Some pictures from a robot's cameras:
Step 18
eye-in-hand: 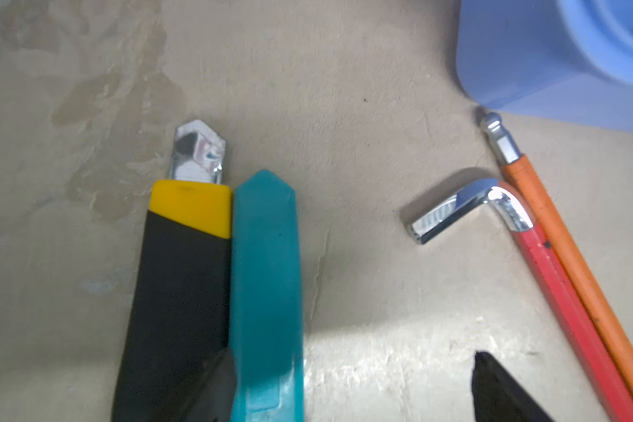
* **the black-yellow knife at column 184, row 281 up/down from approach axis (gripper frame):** up by 5 millimetres
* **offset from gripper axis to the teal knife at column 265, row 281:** left by 31 millimetres / up by 1 millimetre
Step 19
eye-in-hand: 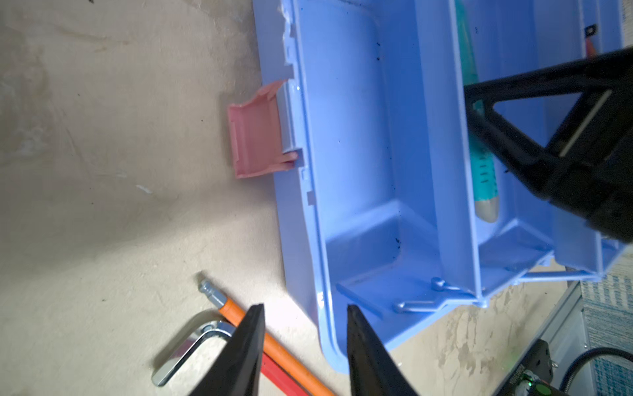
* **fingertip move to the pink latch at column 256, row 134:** left by 29 millimetres / up by 54 millimetres / forward by 85 millimetres
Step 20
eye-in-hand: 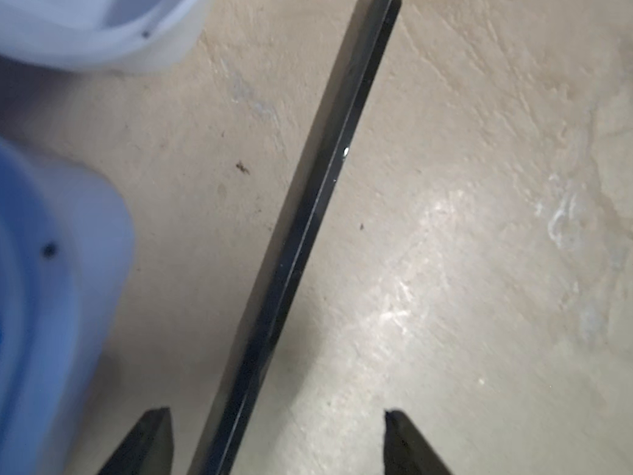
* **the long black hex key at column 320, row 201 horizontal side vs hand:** right
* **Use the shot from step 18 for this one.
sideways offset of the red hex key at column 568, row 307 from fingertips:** right by 98 millimetres
